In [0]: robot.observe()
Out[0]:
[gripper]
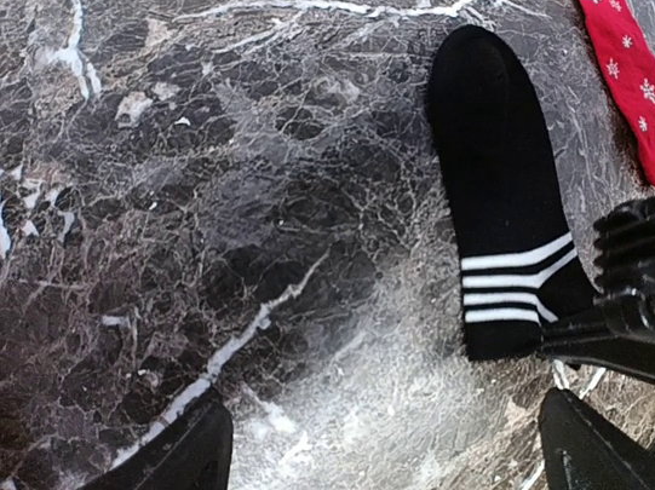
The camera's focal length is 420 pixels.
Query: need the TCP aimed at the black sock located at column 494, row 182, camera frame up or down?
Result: up
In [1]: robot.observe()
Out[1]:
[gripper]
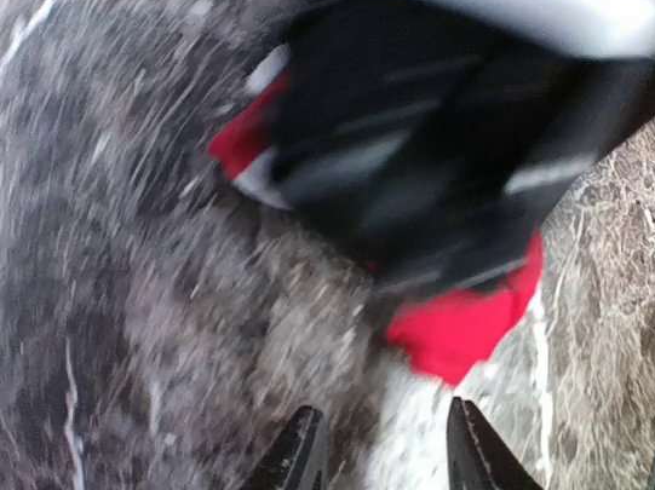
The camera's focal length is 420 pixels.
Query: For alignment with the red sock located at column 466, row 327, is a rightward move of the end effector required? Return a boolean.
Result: true
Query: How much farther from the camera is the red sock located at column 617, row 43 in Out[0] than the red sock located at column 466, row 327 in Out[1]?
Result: 15.5 centimeters
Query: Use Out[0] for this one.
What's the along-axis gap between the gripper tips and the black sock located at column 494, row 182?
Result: 12.5 centimeters
